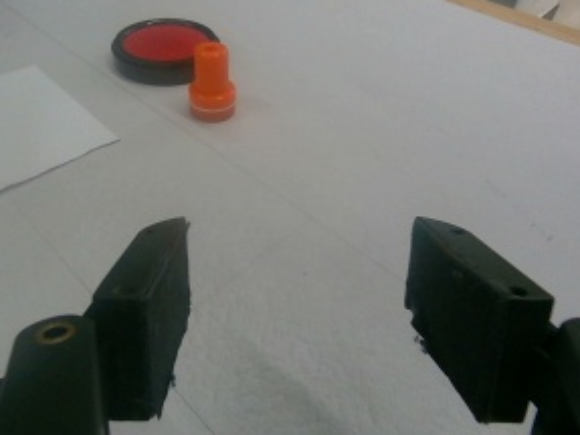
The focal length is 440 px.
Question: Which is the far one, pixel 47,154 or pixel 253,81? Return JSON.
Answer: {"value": "pixel 253,81"}

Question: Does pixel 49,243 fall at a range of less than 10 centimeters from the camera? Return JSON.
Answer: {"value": false}

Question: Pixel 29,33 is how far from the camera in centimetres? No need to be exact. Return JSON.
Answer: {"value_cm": 30}

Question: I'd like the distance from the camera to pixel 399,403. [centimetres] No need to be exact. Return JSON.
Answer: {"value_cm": 15}

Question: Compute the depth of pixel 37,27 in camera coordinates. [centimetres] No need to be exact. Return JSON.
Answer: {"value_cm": 31}

